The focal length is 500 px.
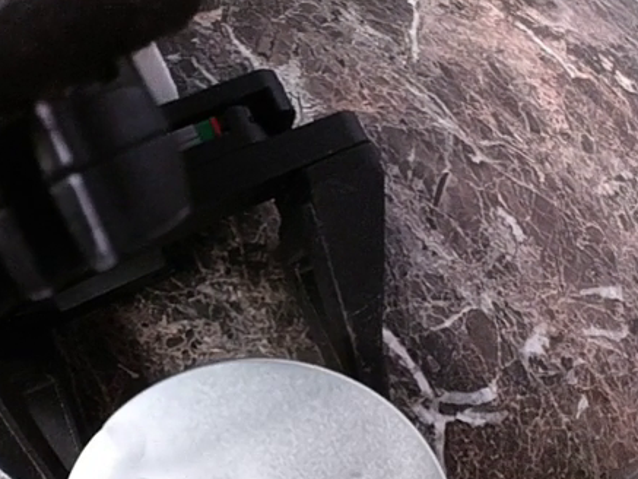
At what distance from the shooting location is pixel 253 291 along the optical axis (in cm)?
16.9

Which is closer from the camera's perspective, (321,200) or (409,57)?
(321,200)

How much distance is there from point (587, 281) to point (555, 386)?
0.046m

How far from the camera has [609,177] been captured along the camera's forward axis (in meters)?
0.207

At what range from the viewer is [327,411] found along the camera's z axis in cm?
9.3

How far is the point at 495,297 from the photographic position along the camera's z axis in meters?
0.178

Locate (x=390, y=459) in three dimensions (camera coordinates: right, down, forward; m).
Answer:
(0.015, 0.042, 0.089)

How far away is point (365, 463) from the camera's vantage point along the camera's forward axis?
8.9 cm

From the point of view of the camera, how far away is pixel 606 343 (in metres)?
0.175

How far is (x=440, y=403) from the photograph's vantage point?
0.527ft

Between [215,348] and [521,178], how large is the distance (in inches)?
5.53

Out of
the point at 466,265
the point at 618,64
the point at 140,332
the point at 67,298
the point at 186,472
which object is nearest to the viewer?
the point at 186,472

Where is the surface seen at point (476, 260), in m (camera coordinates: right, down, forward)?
(0.059, 0.007, 0.182)

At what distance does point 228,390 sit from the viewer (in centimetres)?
9.3

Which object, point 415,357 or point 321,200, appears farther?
point 415,357

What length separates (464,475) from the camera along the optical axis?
15.2 centimetres

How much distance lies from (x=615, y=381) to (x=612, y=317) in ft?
0.085

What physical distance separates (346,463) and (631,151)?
21.5 cm

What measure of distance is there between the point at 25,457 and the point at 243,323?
0.084m

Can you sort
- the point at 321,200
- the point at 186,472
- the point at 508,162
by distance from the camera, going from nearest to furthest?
the point at 186,472
the point at 321,200
the point at 508,162

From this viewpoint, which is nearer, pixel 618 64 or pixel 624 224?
pixel 624 224

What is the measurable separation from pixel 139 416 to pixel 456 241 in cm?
13.4

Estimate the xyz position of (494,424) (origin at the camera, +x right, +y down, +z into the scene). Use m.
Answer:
(0.063, 0.062, 0.160)
